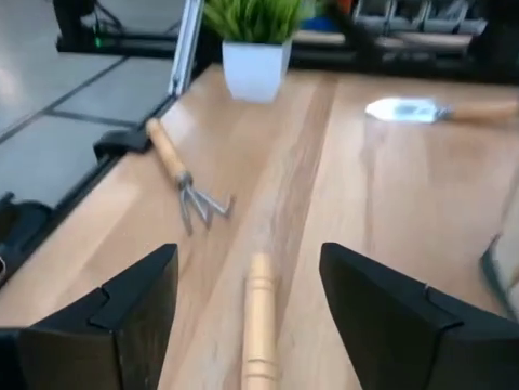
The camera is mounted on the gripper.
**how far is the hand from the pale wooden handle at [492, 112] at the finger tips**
The fingertips are 0.379 metres from the pale wooden handle at [492, 112].

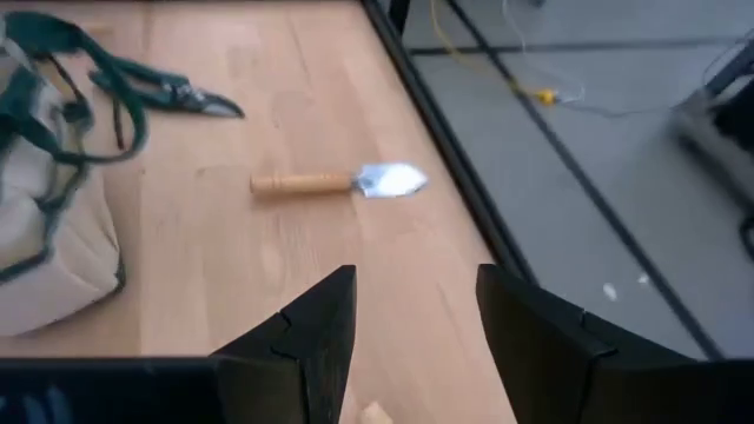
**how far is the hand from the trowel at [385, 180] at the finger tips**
The fingertips are 0.288 metres from the trowel.

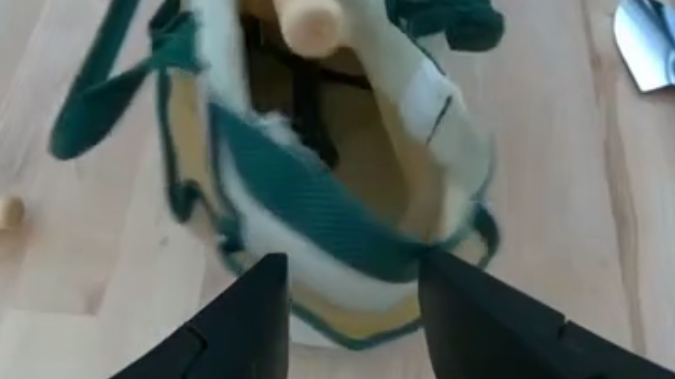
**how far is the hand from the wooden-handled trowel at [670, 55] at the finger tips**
The fingertips are 0.275 metres from the wooden-handled trowel at [670, 55].

